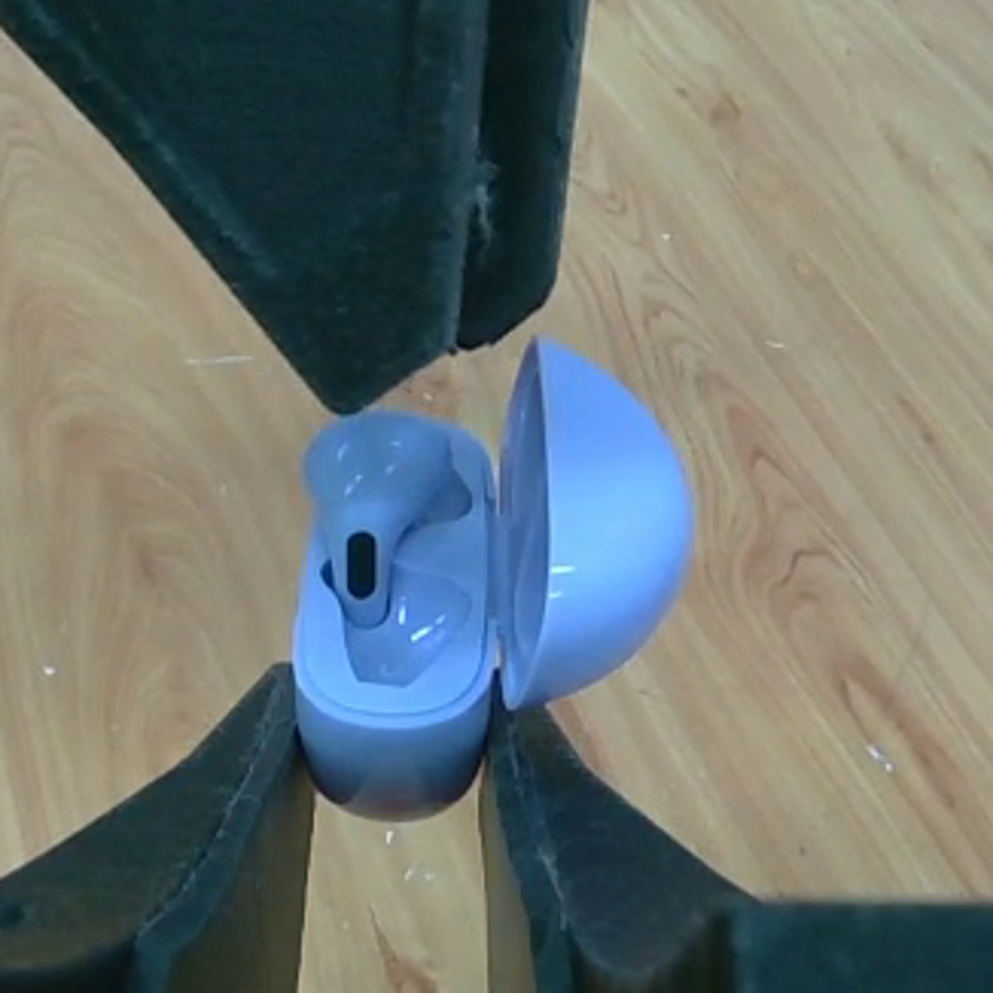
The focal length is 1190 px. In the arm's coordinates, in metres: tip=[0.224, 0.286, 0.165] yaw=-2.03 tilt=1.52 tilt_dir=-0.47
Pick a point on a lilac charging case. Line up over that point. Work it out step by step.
Lilac charging case: pixel (565, 558)
Spot straight below the gripper: (399, 699)
Offset right in the image: about 0.008 m
Offset up in the image: about -0.010 m (measured parallel to the ground, though from here the point appears above the landing spot)
Image right, in the arm's axes = (cos(yaw), sin(yaw)) = (cos(-2.03), sin(-2.03)) = (-0.443, -0.896)
Image up, in the arm's axes = (-sin(yaw), cos(yaw)) = (0.896, -0.443)
Move = offset right * image right + offset up * image up = 0.008 * (-0.443, -0.896) + (-0.010) * (0.896, -0.443) = (-0.013, -0.003) m
Goal = tip + move = (0.224, 0.286) + (-0.013, -0.003) = (0.211, 0.283) m
Length of the move = sqrt((-0.013)^2 + (-0.003)^2) = 0.013 m
Already lined up (within 0.02 m)? 0.013 < 0.02, so yes
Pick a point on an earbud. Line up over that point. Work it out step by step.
Earbud: pixel (382, 476)
Spot straight below the gripper: (399, 699)
Offset right in the image: about -0.007 m
Offset up in the image: about 0.011 m
Image right, in the arm's axes = (cos(yaw), sin(yaw)) = (cos(-2.03), sin(-2.03)) = (-0.443, -0.896)
Image up, in the arm's axes = (-sin(yaw), cos(yaw)) = (0.896, -0.443)
Move = offset right * image right + offset up * image up = -0.007 * (-0.443, -0.896) + 0.011 * (0.896, -0.443) = (0.013, 0.001) m
Goal = tip + move = (0.224, 0.286) + (0.013, 0.001) = (0.237, 0.287) m
Length of the move = sqrt(0.013^2 + 0.001^2) = 0.013 m
Already lined up (within 0.02 m)? 0.013 < 0.02, so yes
